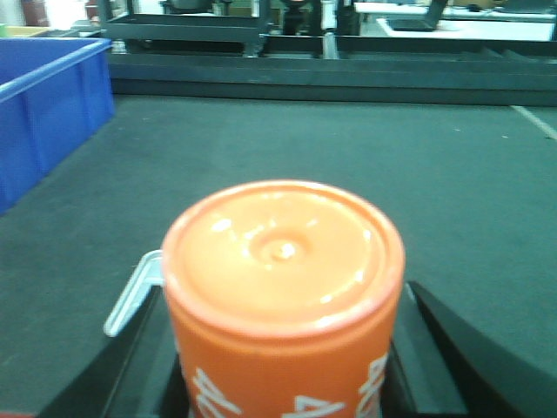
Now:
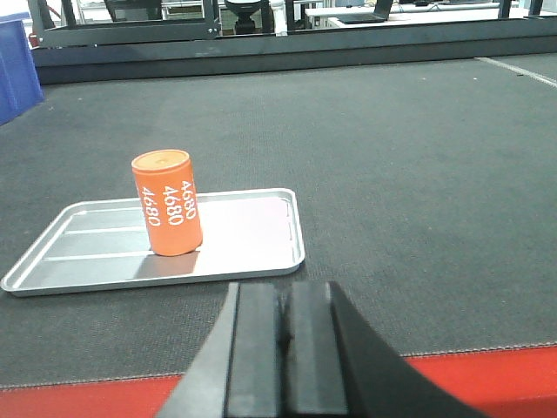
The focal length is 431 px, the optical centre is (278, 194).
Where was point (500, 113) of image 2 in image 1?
[519, 187]
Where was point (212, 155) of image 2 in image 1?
hidden
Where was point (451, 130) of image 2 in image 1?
[470, 202]
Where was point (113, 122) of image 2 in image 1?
[176, 153]
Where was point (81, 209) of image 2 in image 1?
[157, 256]
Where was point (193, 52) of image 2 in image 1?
[247, 78]
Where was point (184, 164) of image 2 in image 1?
hidden
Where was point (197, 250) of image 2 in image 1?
hidden
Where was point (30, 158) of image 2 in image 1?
[109, 188]
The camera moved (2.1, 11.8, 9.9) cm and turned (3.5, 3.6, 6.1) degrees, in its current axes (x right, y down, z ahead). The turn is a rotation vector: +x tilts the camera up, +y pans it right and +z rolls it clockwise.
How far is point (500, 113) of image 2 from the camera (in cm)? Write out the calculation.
Match in image 1: (519, 187)
Lens distortion: small
With the camera's turn undone = (519, 187) rotated by (-3.5, -3.6, -6.1) degrees = (484, 190)
Shift in y = 190 - 113 = 77 px
Pixels from centre = 190 - 194 = -4 px
Depth = (focal length * move down - pixels from centre * move ahead) / shift = (431 * 11.8 - (-4) * 9.9) / 77 = (5085.8 - (-39.6)) / 77 = 5125.4 / 77 = 66.6 cm
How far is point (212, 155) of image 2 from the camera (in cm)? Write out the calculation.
Match in image 1: hidden, so can't triangulate
Estimated depth ~ 58.5 cm
